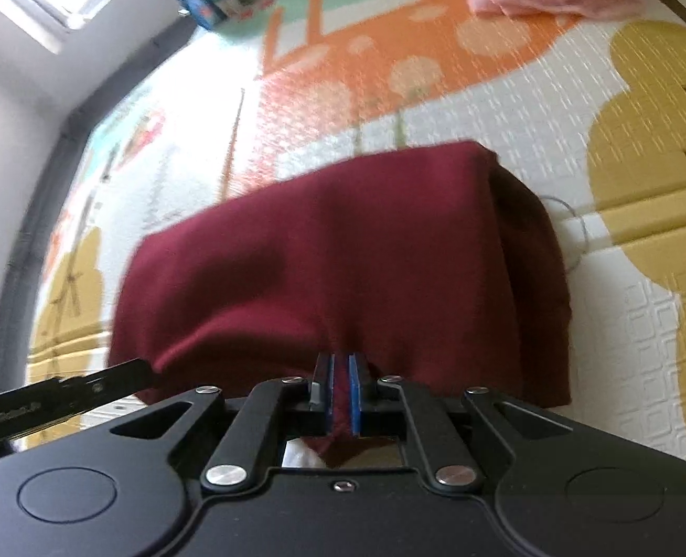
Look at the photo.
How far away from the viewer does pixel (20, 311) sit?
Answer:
It's about 115.0 centimeters away.
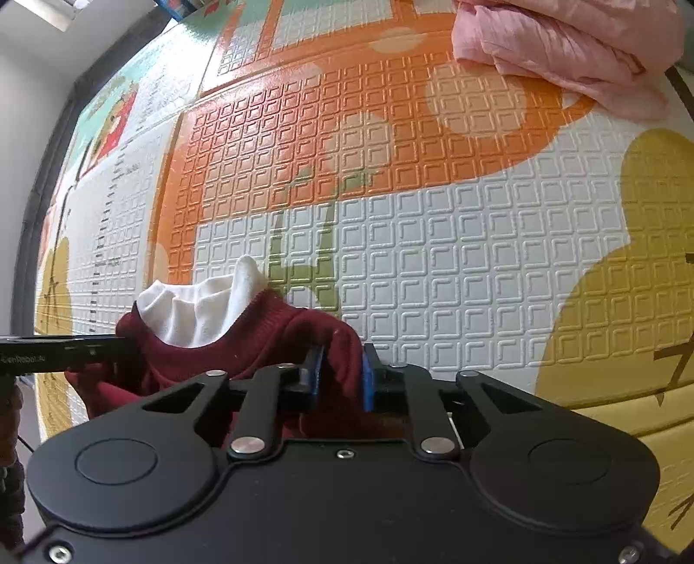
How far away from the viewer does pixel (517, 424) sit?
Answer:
It's about 5.9 centimeters away.
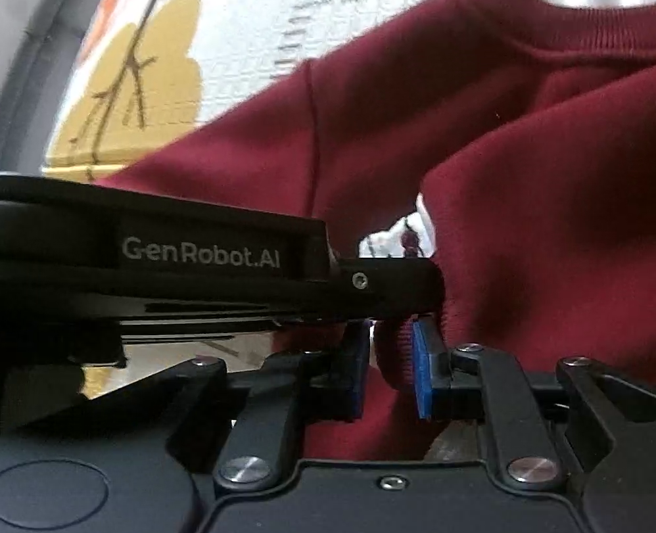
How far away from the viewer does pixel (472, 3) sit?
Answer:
It's about 18.3 centimeters away.
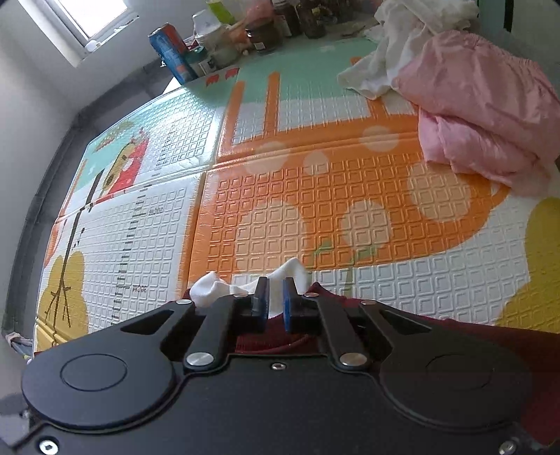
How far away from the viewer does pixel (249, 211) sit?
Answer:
It's about 27.9 centimeters away.
